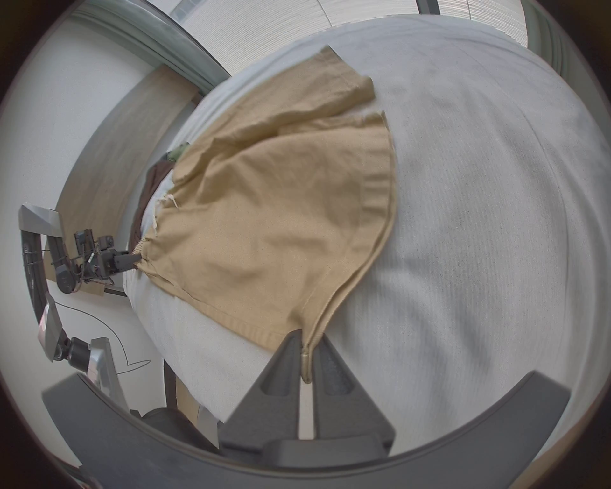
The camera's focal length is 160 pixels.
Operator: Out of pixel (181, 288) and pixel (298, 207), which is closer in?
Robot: pixel (298, 207)
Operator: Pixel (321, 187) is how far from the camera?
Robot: 133 mm
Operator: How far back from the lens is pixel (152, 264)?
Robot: 254 mm
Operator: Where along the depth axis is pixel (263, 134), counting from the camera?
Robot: 198 mm
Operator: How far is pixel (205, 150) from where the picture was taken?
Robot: 222 mm
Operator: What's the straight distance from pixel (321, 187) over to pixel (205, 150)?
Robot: 227 mm
